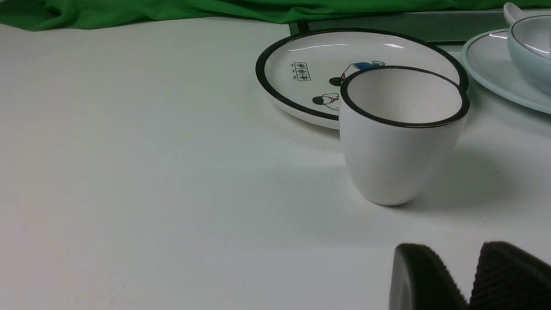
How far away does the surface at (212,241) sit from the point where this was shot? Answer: Looks like 30.1 cm.
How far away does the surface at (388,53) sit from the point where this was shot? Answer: Looks like 49.6 cm.
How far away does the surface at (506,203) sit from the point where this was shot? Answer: Looks like 33.2 cm.
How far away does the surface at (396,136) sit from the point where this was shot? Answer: Looks like 27.0 cm.
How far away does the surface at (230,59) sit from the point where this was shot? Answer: Looks like 50.7 cm.
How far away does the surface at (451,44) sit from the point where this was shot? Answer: Looks like 53.5 cm.
